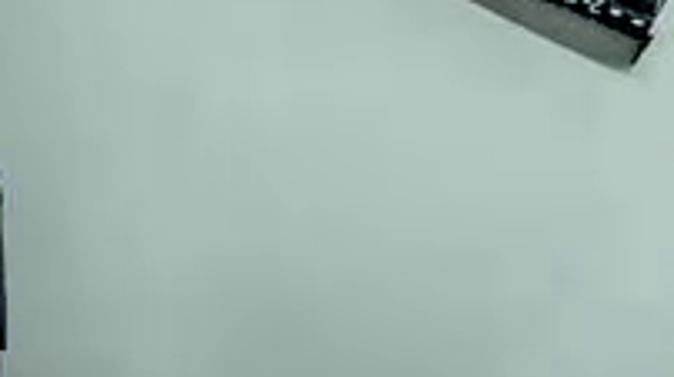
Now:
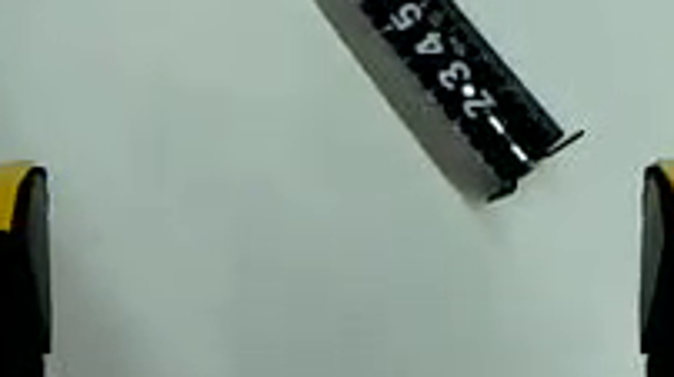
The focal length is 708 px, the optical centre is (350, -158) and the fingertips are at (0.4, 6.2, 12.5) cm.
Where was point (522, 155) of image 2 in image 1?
[641, 22]
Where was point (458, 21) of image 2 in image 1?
out of view
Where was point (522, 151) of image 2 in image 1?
[640, 20]
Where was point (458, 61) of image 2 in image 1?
out of view
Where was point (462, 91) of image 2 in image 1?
[583, 1]
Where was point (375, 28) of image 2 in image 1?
out of view
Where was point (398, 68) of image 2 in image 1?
[539, 6]
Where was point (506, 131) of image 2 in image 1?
[624, 13]
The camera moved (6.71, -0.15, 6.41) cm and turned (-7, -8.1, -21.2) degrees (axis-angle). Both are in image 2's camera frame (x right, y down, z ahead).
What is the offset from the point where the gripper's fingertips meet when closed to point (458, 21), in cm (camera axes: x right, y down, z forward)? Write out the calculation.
Same point in image 1: out of view, so can't triangulate
Depth ≈ 17.7 cm
Right of the camera ≈ 2.8 cm
Down from the camera ≈ 4.6 cm
Offset = (right, down, depth) − fingertips = (2.8, 4.6, 17.7) − (0.4, 6.2, 12.5) = (2.4, -1.6, 5.2) cm
Would the fingertips close on that exact spot? no
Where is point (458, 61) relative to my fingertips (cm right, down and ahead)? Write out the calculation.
Same point in image 1: out of view, so can't triangulate
Depth ≈ 17.3 cm
Right of the camera ≈ 2.8 cm
Down from the camera ≈ 5.6 cm
Offset = (right, down, depth) − fingertips = (2.8, 5.6, 17.3) − (0.4, 6.2, 12.5) = (2.4, -0.6, 4.8) cm
Would the fingertips close on that exact spot? no
